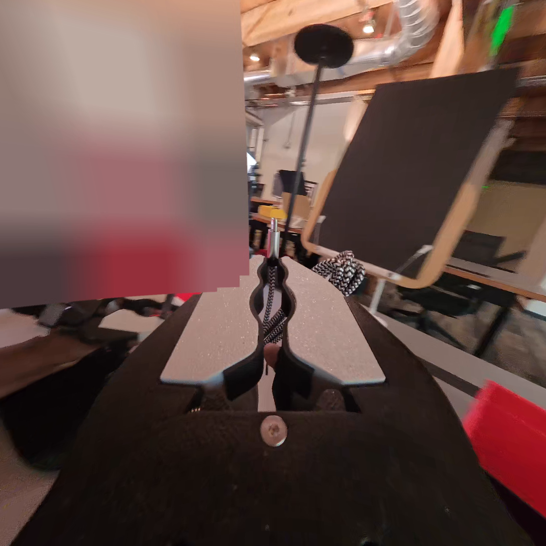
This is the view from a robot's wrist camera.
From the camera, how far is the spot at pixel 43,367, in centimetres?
26
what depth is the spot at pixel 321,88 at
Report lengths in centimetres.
474
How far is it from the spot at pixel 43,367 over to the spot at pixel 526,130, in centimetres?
764
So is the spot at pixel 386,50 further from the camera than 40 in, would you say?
Yep.
